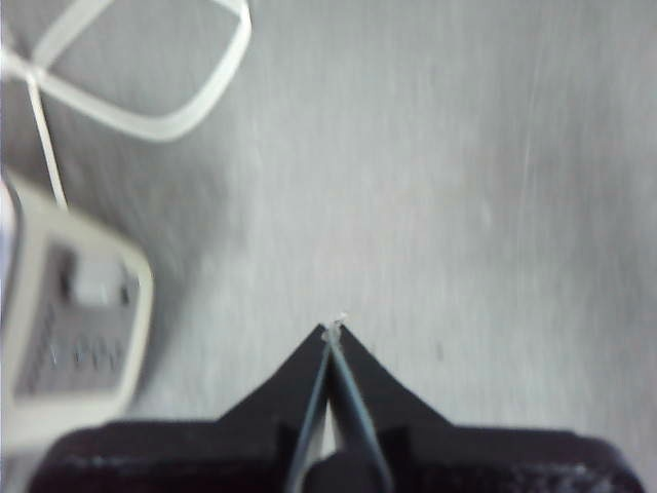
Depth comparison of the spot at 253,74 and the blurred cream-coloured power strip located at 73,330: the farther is the spot at 253,74.
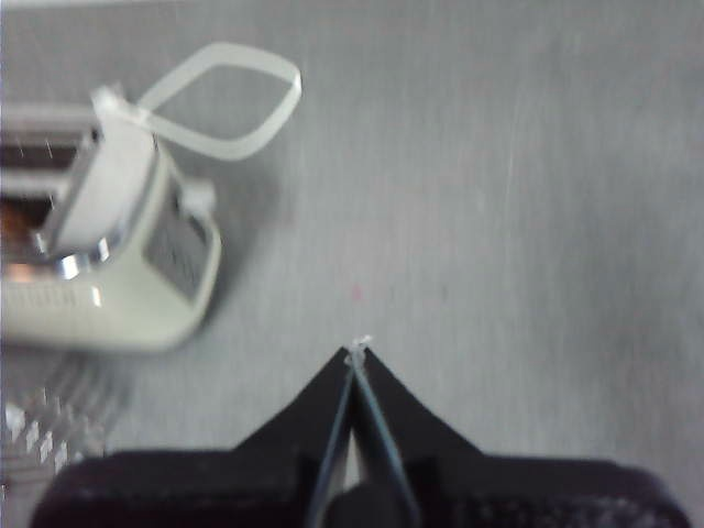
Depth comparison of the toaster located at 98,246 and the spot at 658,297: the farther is the spot at 658,297.
